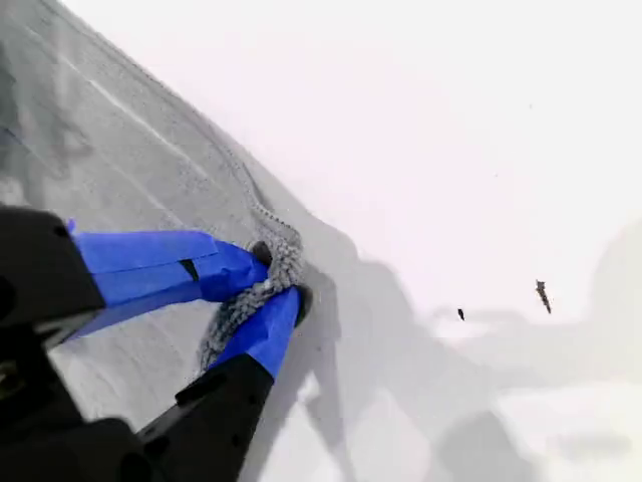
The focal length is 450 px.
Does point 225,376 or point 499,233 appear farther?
point 499,233

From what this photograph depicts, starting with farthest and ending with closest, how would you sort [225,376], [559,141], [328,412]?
[328,412], [559,141], [225,376]

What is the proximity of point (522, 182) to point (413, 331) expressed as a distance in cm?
5.9

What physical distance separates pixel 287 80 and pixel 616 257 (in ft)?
0.386

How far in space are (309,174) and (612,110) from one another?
0.093 metres

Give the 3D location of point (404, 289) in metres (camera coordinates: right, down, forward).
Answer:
(0.027, 0.017, 0.153)

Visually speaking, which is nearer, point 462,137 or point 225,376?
point 225,376

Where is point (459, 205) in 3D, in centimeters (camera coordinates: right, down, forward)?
(4.2, -1.1, 14.1)

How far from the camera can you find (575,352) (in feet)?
0.432

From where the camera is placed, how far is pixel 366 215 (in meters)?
0.156

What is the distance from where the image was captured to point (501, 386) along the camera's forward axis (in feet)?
0.469

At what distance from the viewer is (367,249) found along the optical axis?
0.517 ft

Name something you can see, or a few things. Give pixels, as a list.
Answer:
- towel (101, 151)

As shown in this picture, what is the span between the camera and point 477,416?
0.484ft

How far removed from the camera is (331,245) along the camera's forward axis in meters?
0.164

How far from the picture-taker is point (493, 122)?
0.436 ft

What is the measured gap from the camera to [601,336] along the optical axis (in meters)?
0.128

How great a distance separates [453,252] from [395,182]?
29 millimetres
